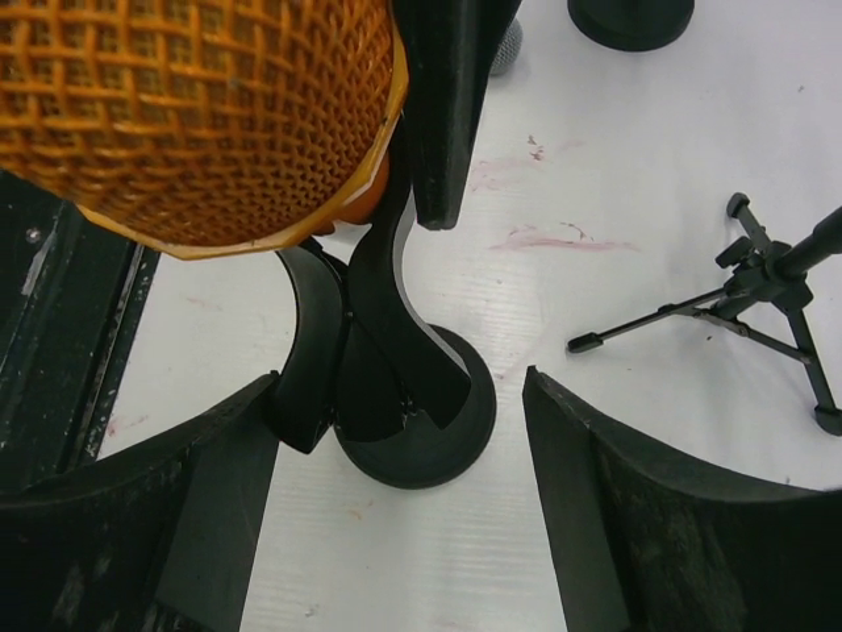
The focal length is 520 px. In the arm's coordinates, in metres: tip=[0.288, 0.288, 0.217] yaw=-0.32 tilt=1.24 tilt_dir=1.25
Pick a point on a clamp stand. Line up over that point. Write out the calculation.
Clamp stand: pixel (384, 365)
Spot straight below the gripper: (403, 387)
Gap right in the image ≈ -0.004 m
Gap up in the image ≈ 0.003 m
Image right, in the arm's axes = (cos(yaw), sin(yaw)) = (cos(-0.32), sin(-0.32)) = (0.949, -0.315)
Image up, in the arm's axes = (-sin(yaw), cos(yaw)) = (0.315, 0.949)
Move = gap right × image right + gap up × image up = -0.004 × (0.949, -0.315) + 0.003 × (0.315, 0.949) = (-0.003, 0.004) m
Target = tip + move = (0.288, 0.288) + (-0.003, 0.004) = (0.285, 0.292) m
Distance to move = √((-0.003)² + 0.004²) = 0.005 m
Already lined up (within 0.02 m)? 0.005 < 0.02, so yes
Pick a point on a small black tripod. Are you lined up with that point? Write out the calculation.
Small black tripod: pixel (770, 269)
Spot straight below the gripper: (403, 387)
Gap right in the image ≈ 0.197 m
Gap up in the image ≈ 0.091 m
Image right, in the arm's axes = (cos(yaw), sin(yaw)) = (cos(-0.32), sin(-0.32)) = (0.949, -0.315)
Image up, in the arm's axes = (-sin(yaw), cos(yaw)) = (0.315, 0.949)
Move = gap right × image right + gap up × image up = 0.197 × (0.949, -0.315) + 0.091 × (0.315, 0.949) = (0.216, 0.024) m
Target = tip + move = (0.288, 0.288) + (0.216, 0.024) = (0.504, 0.312) m
Distance to move = √(0.216² + 0.024²) = 0.217 m
Lined up (within 0.02 m)? 0.217 ≥ 0.02, so no
